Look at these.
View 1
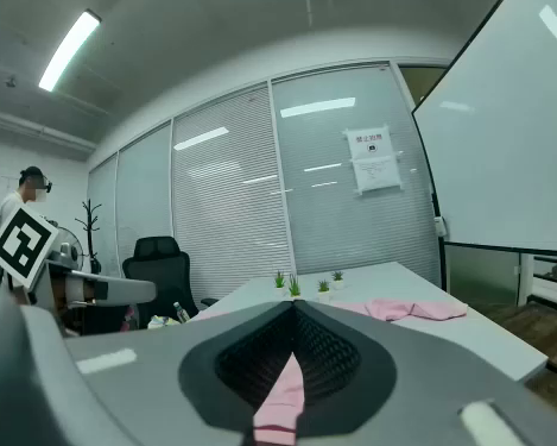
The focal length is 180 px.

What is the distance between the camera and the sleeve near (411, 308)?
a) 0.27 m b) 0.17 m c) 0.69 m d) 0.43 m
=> d
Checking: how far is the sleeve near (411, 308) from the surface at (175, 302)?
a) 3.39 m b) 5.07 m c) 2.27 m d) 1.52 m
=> d
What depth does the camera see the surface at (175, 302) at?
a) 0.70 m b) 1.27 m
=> b
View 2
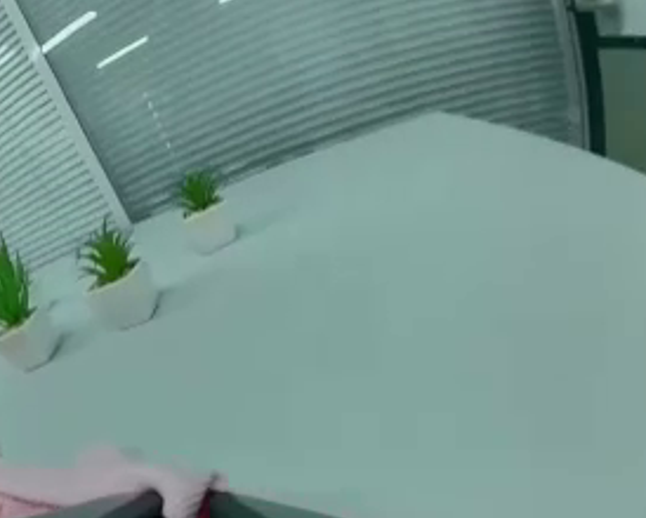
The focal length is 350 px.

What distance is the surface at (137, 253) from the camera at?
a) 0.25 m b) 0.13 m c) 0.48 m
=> c
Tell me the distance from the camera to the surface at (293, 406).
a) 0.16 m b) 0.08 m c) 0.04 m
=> a
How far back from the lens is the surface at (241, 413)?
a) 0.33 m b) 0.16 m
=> b
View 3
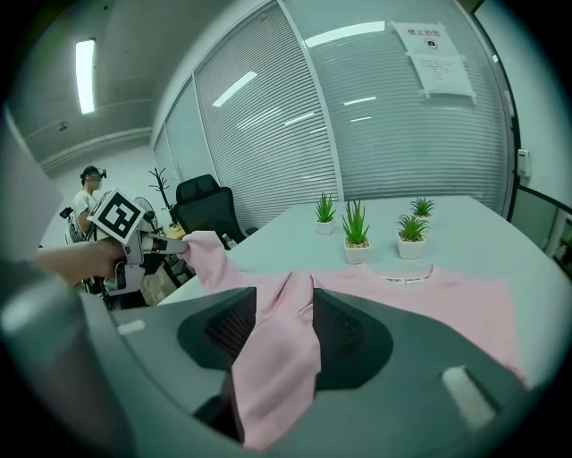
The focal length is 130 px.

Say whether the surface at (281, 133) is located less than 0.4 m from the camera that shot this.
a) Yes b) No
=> b
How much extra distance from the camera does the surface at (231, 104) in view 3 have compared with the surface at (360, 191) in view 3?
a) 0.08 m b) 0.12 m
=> b
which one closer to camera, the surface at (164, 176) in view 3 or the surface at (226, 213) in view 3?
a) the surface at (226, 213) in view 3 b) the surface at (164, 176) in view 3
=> a
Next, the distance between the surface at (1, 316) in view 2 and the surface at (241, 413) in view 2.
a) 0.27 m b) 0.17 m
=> a
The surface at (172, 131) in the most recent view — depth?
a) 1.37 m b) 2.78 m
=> a
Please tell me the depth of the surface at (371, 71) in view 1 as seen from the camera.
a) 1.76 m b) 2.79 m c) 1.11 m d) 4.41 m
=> c
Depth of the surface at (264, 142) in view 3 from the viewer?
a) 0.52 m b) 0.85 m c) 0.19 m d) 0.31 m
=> b
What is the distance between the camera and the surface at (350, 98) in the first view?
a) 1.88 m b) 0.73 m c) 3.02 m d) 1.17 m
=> d
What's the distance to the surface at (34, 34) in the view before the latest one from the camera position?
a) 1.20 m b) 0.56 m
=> b
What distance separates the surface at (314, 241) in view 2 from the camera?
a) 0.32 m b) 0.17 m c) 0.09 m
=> a
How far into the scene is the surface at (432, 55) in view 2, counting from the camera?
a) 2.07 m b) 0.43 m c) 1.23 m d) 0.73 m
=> d
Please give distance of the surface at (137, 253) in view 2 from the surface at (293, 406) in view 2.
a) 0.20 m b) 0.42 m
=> b
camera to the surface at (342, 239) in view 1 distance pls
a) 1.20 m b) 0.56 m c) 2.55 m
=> a
